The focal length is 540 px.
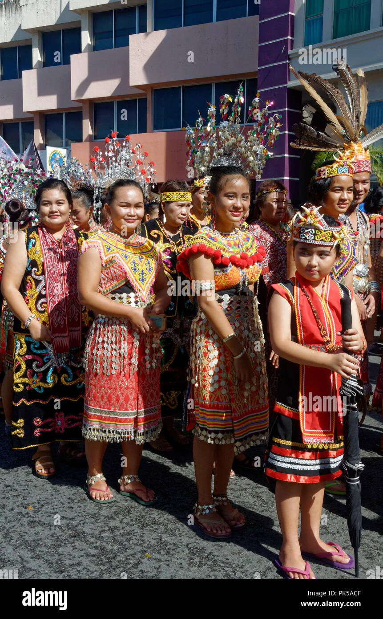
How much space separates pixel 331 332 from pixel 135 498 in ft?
5.71

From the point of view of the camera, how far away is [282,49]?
13.4 meters

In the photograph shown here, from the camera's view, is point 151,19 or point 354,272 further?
point 151,19

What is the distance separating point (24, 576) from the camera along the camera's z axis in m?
2.59

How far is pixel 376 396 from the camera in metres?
3.93

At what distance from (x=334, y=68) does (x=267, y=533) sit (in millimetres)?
3498

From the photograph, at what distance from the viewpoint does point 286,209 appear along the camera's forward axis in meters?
4.46

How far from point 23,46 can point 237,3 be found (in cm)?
1013

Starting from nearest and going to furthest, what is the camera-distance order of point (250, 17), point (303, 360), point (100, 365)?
point (303, 360) → point (100, 365) → point (250, 17)

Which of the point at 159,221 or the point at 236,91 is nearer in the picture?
the point at 159,221

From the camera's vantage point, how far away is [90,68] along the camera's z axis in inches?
739

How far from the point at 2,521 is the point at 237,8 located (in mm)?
16413

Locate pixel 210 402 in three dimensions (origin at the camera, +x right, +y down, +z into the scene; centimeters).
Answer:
(10, 52, 299)

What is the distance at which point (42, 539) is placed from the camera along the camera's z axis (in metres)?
2.94

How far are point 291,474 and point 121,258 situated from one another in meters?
1.61

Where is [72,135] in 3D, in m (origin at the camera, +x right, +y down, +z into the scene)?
(-4.46, -6.51, 20.17)

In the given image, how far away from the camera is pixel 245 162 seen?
13.2 m

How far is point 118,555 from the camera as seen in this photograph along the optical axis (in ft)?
9.12

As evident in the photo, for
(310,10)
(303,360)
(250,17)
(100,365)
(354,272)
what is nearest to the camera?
(303,360)

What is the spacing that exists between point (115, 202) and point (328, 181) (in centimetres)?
142

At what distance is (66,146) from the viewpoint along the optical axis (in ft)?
65.9

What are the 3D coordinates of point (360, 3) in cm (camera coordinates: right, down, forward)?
(373, -673, 1187)

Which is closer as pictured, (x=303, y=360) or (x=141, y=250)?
(x=303, y=360)
